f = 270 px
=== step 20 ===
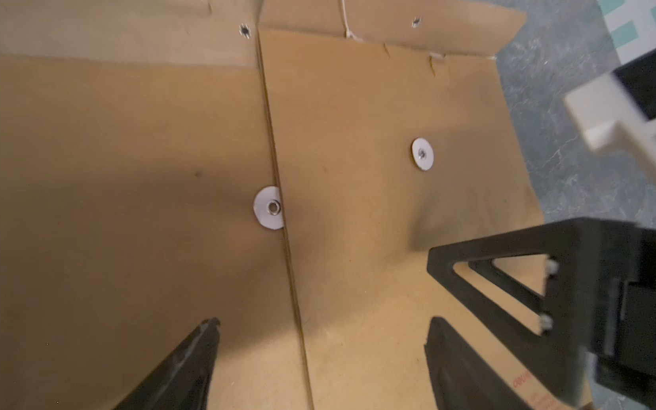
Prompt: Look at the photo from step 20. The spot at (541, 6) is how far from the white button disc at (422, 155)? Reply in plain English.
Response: Close to 31.6 cm.

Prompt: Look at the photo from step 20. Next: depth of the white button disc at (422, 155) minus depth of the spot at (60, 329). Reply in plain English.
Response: Approximately 9.4 cm.

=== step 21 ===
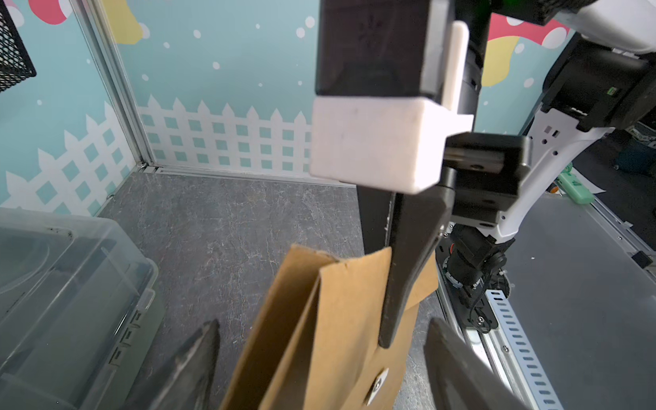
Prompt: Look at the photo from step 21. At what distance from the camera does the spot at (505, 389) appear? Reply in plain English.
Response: Roughly 6.9 cm.

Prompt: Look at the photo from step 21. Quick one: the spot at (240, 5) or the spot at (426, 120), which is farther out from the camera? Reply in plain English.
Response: The spot at (240, 5) lies farther out.

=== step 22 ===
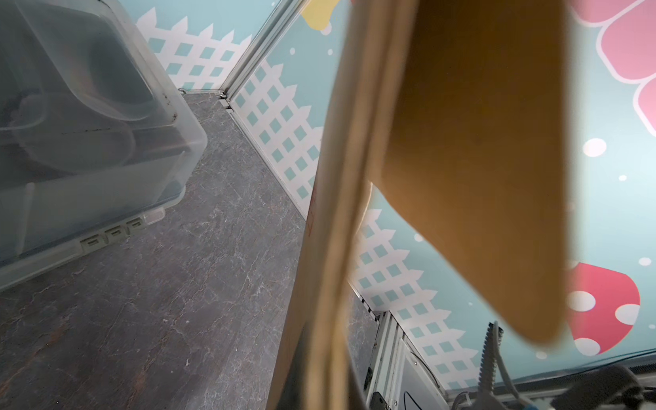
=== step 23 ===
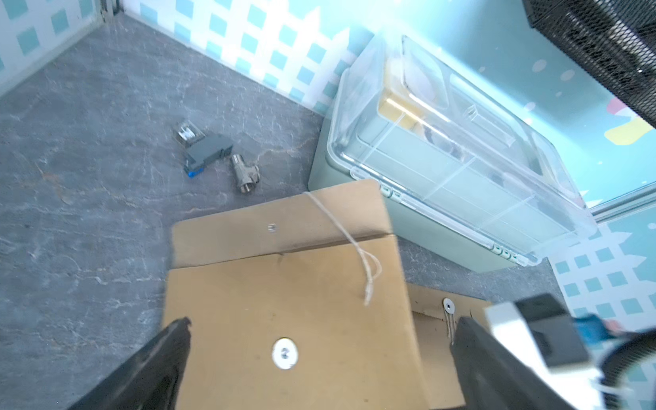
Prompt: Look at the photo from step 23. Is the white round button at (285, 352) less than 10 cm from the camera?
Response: No

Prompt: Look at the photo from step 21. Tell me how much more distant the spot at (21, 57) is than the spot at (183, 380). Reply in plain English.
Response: Around 17.6 cm, I think.

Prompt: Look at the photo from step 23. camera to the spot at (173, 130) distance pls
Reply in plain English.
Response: 37.3 cm from the camera.

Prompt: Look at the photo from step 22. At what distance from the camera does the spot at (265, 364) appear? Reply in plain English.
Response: The spot at (265, 364) sits about 44.6 cm away.

